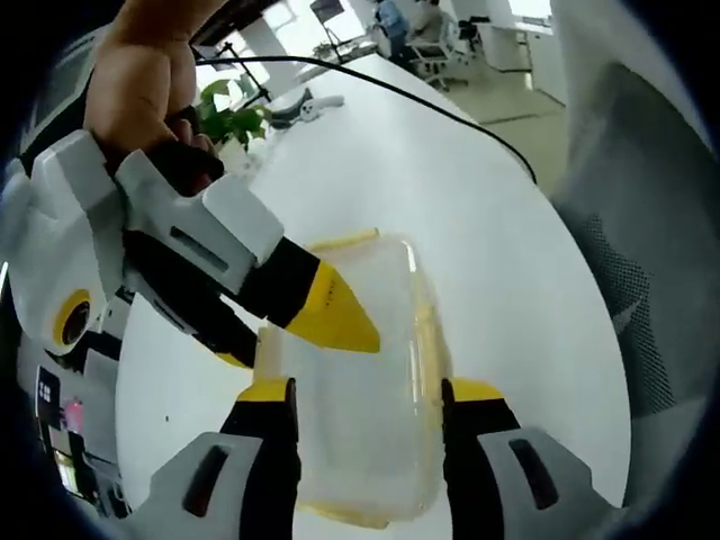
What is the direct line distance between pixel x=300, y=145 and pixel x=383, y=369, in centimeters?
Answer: 50.3 centimetres
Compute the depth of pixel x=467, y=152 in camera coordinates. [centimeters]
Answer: 26.9 centimetres
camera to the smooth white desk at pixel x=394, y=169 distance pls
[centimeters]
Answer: 30.2 centimetres
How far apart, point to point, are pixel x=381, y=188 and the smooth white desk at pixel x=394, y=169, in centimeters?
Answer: 4.0 centimetres
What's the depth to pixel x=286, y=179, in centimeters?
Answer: 41.2 centimetres
